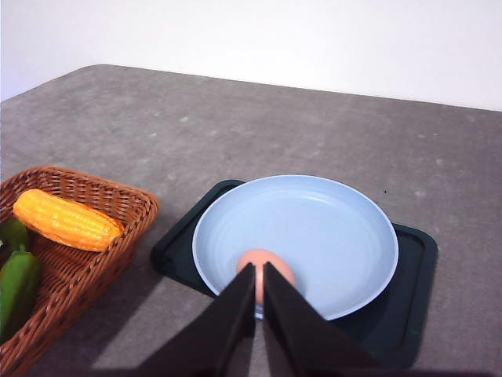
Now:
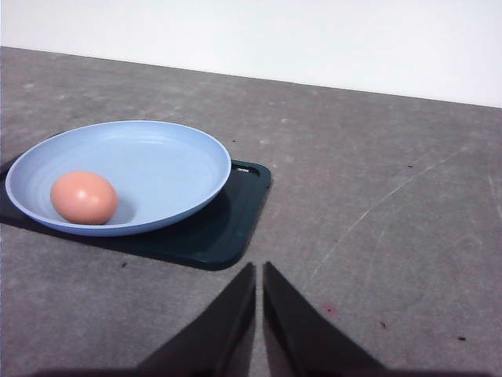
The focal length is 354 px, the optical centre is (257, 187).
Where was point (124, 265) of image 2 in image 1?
hidden
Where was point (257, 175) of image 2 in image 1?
[422, 247]
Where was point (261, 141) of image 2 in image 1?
[417, 193]
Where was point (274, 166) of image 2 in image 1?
[437, 230]
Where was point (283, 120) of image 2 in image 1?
[439, 162]
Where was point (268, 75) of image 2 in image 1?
[413, 96]
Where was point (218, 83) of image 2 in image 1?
[358, 109]
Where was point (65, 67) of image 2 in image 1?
[211, 95]
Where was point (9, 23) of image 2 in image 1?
[161, 49]
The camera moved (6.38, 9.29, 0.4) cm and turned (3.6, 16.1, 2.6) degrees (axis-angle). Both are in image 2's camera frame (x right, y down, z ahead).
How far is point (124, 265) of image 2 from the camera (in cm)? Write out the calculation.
In image 1: hidden, so can't triangulate
Depth ≈ 27.9 cm
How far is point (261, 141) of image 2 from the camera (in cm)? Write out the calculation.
In image 1: (417, 193)
Lens distortion: small
Without the rotation = (417, 193) rotated by (-3.6, -16.1, -2.6) degrees = (309, 210)
Parallax in y = 210 − 141 = 69 px
Pixels from centre = 210 − 187 = 23 px
Depth = (focal length × move down − pixels from centre × move ahead) / parallax = (354 × 9.29 − 23 × 0.4) / 69 = (3288.66 − 9.2) / 69 = 3279.46 / 69 = 47.5 cm
